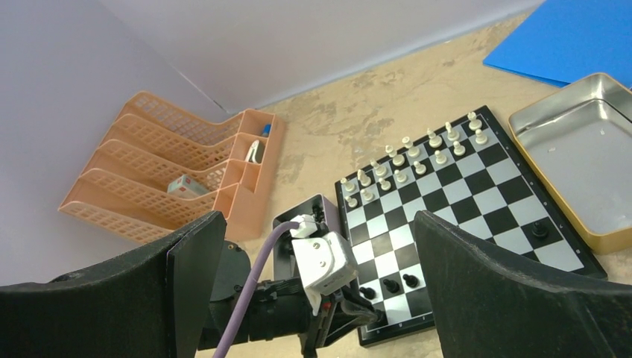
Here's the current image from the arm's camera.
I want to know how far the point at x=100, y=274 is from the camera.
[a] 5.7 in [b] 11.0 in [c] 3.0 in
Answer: c
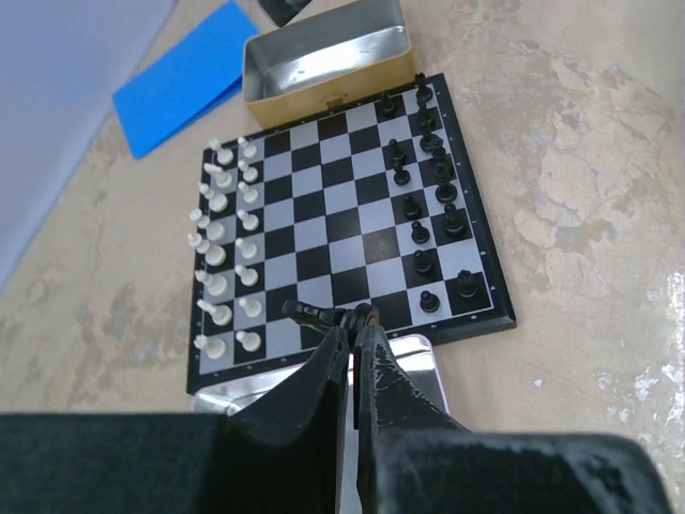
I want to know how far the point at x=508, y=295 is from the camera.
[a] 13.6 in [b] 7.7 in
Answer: a
